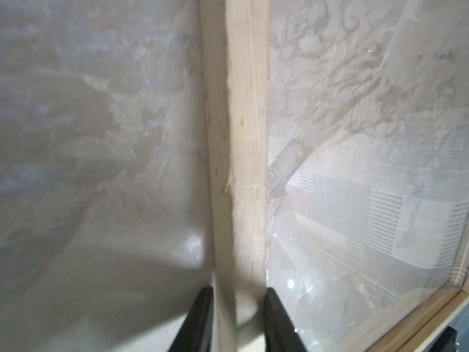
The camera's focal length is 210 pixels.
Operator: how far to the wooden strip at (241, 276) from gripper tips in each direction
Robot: 0.1 inches to the right, then 0.7 inches up, then 0.1 inches back
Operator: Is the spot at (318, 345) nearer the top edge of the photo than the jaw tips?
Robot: no
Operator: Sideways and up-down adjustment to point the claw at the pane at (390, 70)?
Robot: 3.6 inches to the right, then 3.4 inches up
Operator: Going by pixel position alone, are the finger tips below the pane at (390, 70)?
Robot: yes
